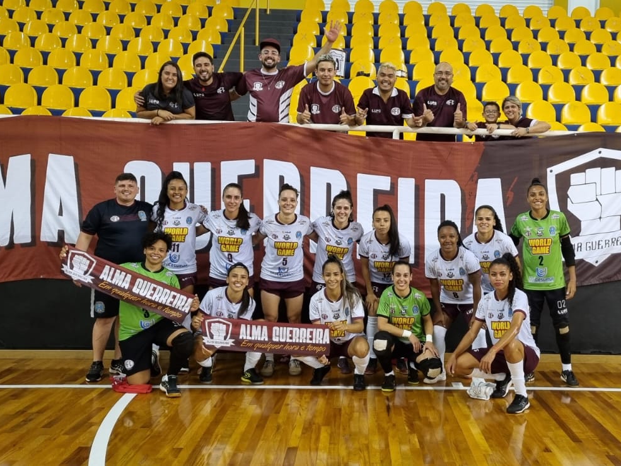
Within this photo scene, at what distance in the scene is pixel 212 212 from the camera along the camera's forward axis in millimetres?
6131

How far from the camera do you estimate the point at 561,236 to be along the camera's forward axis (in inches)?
228

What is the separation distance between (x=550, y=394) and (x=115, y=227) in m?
3.88

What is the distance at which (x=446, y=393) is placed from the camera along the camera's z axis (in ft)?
17.8

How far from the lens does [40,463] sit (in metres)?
3.92

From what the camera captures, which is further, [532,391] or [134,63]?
[134,63]

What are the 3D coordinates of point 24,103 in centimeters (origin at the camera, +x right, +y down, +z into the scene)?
(-392, -180, 984)

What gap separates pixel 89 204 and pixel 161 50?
5.53 m

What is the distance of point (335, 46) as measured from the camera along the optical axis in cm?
1207

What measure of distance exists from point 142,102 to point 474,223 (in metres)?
3.34

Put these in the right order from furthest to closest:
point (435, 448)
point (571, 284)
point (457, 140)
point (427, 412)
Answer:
1. point (457, 140)
2. point (571, 284)
3. point (427, 412)
4. point (435, 448)

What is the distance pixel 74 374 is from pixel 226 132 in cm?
254

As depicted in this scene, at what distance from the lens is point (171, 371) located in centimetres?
554

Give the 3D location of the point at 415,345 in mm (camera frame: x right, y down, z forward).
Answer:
(858, 919, 5473)

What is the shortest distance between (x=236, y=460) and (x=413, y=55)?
8956 millimetres

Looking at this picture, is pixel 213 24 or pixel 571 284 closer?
pixel 571 284

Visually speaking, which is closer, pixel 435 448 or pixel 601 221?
pixel 435 448

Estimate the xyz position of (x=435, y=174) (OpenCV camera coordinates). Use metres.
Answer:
(1.21, -0.57, 6.47)

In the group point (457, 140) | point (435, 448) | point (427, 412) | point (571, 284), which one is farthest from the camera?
point (457, 140)

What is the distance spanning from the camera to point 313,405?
16.7 ft

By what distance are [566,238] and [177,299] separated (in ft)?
11.0

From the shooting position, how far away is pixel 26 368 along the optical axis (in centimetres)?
639

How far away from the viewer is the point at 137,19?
12829mm
